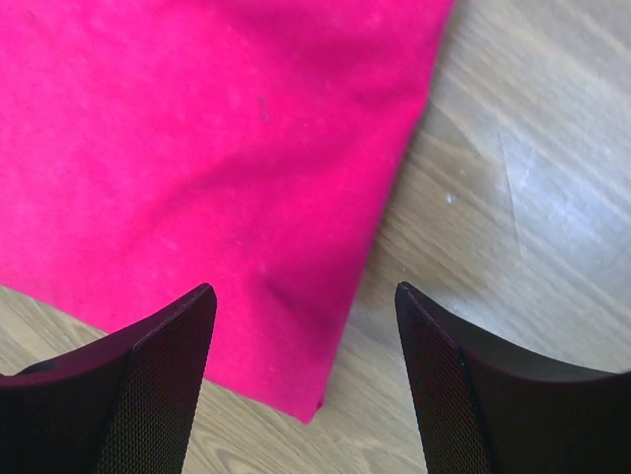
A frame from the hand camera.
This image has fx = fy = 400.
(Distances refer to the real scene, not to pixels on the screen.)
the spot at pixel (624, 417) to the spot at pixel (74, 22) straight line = 215 mm
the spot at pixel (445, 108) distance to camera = 145 mm
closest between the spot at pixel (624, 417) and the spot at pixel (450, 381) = the spot at pixel (624, 417)
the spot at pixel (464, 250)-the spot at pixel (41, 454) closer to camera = the spot at pixel (41, 454)
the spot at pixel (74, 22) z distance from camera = 168 mm
